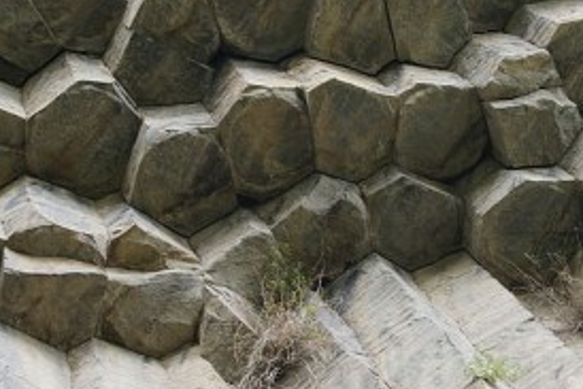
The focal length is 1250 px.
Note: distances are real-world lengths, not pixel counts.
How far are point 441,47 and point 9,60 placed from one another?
3.29 m

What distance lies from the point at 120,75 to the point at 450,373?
3.46 meters

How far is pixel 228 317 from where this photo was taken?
28.0 ft

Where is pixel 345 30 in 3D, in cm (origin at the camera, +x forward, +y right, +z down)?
(964, 42, -127)

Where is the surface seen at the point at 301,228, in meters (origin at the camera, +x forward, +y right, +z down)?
(9.13, 0.07, 0.25)

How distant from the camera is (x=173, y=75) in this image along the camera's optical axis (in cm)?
949

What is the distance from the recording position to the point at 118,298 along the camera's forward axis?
846 centimetres

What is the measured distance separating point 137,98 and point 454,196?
8.16ft

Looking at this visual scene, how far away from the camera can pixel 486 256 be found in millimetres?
9130

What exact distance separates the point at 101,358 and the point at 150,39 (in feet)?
8.27

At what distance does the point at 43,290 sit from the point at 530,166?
363 cm

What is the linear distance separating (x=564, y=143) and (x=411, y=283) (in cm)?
159

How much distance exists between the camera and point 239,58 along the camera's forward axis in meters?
9.70

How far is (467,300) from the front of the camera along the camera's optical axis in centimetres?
876

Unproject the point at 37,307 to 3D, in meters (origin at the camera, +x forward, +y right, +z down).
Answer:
(8.27, -1.63, 0.72)

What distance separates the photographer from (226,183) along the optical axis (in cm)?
923

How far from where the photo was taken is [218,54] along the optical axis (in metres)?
9.69

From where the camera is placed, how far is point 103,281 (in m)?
8.39
